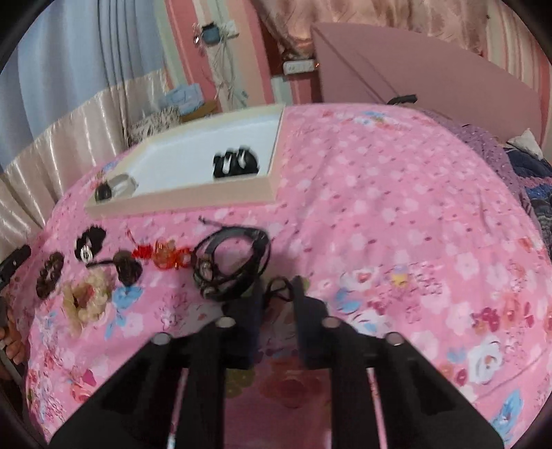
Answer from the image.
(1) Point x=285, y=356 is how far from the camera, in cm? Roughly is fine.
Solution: 11 cm
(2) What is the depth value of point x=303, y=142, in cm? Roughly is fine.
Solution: 28 cm
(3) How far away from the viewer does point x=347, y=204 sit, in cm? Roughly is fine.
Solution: 18 cm
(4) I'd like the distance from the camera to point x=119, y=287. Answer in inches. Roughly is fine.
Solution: 6 in
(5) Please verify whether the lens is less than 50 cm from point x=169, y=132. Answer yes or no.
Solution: yes
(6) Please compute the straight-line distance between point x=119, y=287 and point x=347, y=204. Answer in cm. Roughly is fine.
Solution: 23 cm
